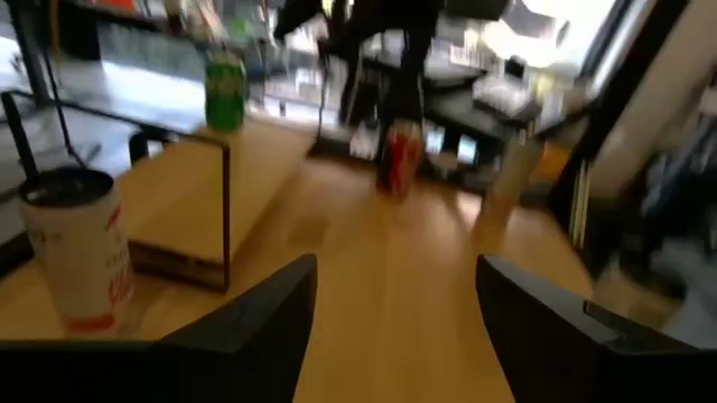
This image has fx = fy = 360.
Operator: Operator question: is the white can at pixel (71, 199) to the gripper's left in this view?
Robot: Yep.
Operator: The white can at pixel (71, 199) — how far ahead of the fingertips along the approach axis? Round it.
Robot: 13 centimeters from the fingertips.
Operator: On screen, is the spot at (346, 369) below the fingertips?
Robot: Yep.
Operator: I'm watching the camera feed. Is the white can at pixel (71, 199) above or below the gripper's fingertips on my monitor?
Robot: The white can at pixel (71, 199) appears above the gripper's fingertips in the picture.
